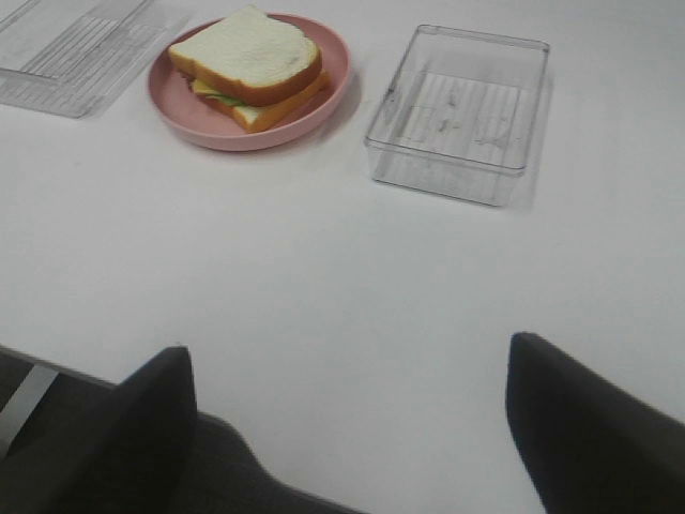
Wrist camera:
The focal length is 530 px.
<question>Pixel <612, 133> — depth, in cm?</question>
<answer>That's 50.9 cm.</answer>
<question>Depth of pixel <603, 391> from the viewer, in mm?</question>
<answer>Its depth is about 91 mm.</answer>
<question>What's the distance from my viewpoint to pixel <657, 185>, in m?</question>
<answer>0.466 m or so.</answer>
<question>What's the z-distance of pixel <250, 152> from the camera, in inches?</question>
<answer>About 19.9 in.</answer>
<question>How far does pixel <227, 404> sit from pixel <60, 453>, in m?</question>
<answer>Roughly 0.290 m in a straight line.</answer>
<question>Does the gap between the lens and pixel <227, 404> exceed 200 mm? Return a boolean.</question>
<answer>true</answer>
